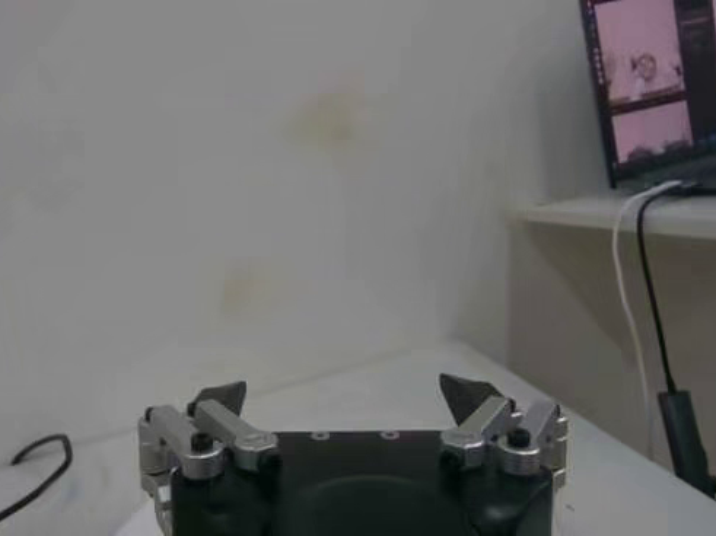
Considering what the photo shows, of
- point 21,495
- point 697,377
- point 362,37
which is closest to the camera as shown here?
point 21,495

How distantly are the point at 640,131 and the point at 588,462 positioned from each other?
17.08 inches

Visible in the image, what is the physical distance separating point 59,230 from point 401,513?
0.547m

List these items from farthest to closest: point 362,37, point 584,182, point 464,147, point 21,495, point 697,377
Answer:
point 697,377 > point 584,182 > point 464,147 > point 362,37 > point 21,495

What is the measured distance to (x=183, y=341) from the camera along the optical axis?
583mm

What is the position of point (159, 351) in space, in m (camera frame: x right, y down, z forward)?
(-0.246, 0.104, 0.576)

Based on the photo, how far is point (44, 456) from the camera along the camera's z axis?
547 millimetres

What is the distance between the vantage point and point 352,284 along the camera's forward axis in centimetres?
63.8

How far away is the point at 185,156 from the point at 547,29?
51.1 centimetres

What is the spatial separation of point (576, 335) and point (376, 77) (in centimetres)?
48.3

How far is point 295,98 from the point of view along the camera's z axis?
58.3 cm

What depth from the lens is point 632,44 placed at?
616 millimetres

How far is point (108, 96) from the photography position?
1.708 feet

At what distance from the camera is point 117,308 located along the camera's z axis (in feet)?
1.822

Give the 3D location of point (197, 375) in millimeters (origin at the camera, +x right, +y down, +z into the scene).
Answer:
(-204, 136, 593)

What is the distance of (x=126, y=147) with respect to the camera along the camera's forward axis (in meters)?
0.533

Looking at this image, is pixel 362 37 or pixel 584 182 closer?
pixel 362 37

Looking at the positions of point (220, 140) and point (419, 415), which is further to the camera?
point (220, 140)

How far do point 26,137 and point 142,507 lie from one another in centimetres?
40.9

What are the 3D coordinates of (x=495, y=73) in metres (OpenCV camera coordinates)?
(0.181, -0.259, 0.658)

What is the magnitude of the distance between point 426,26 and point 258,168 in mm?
281

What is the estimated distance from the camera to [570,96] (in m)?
0.698

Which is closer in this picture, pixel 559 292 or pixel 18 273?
pixel 18 273
